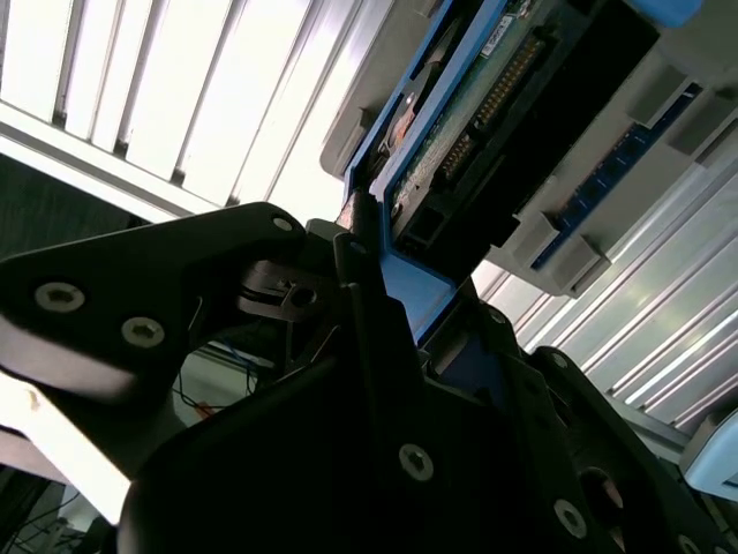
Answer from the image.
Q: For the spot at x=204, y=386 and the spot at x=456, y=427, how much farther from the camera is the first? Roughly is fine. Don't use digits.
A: One hundred twenty-eight centimetres
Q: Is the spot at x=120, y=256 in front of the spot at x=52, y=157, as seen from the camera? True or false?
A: True
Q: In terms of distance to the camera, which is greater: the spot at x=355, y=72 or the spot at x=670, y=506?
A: The spot at x=355, y=72
